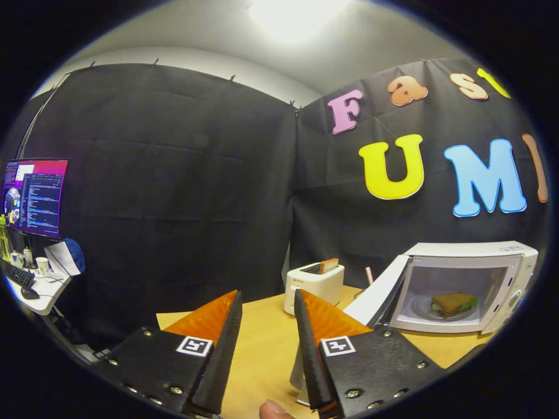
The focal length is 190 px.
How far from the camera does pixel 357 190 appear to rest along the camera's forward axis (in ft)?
2.66

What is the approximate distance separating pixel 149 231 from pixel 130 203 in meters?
0.17

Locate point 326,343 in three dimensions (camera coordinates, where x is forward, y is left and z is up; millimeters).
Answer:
(66, -23, -71)

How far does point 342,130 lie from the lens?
36.80 inches

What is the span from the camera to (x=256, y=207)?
3.254 ft

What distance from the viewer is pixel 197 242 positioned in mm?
799

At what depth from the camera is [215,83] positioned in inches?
35.19

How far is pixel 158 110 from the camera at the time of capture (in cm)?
69.8

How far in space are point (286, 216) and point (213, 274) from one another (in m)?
0.54

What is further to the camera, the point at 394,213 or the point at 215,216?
the point at 215,216

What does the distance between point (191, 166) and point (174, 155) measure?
0.10m

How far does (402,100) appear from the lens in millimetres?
629

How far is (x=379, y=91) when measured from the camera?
739mm

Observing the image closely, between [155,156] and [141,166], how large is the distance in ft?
0.26

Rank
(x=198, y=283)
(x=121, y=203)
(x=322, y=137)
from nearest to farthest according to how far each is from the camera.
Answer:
(x=121, y=203) < (x=198, y=283) < (x=322, y=137)

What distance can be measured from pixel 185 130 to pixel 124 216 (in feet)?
1.81

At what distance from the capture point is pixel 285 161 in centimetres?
112.8

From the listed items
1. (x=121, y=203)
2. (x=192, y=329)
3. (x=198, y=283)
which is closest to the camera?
(x=192, y=329)

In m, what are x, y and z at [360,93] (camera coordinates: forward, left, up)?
(0.851, -0.486, 0.793)

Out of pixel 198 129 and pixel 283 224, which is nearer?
pixel 198 129

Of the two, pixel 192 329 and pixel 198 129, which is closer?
pixel 192 329

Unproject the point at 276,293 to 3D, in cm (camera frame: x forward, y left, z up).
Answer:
(101.6, 1.5, -56.3)

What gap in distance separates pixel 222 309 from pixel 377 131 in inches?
37.95
